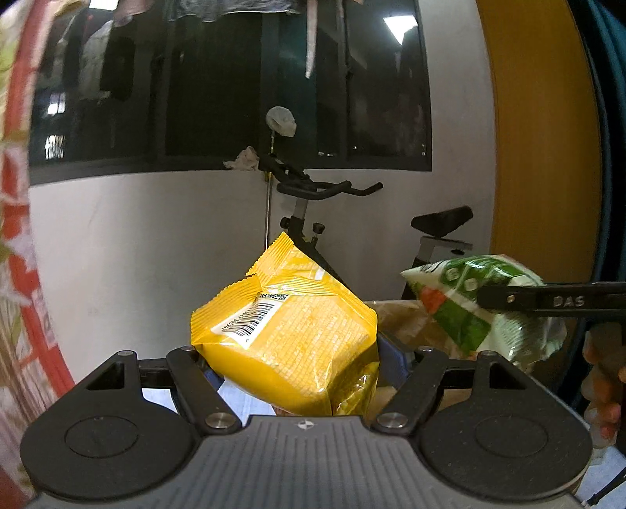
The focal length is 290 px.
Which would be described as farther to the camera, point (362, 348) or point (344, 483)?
point (362, 348)

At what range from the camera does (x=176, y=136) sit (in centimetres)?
118.6

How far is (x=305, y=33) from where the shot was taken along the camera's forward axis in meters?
1.463

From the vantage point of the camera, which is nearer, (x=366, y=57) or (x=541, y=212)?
(x=541, y=212)

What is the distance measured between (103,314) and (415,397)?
1.156 metres

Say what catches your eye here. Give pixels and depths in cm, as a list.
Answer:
- yellow snack packet (286, 333): 11.4 cm

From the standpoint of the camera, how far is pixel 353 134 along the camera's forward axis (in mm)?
1436

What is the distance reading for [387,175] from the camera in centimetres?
127.4

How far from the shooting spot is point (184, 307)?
1236mm

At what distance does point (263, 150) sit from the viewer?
5.392ft

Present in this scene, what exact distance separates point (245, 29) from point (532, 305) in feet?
6.816

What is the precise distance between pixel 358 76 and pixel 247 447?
169.5 cm

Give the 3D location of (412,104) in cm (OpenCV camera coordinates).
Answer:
(50.0, -76.6, 116.9)

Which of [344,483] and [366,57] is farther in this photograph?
[366,57]

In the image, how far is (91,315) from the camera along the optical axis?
846 millimetres

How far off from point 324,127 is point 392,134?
0.443 metres

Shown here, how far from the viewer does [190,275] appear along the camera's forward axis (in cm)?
125.3

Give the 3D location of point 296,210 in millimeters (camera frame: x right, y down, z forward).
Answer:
(-48, -245, 1267)
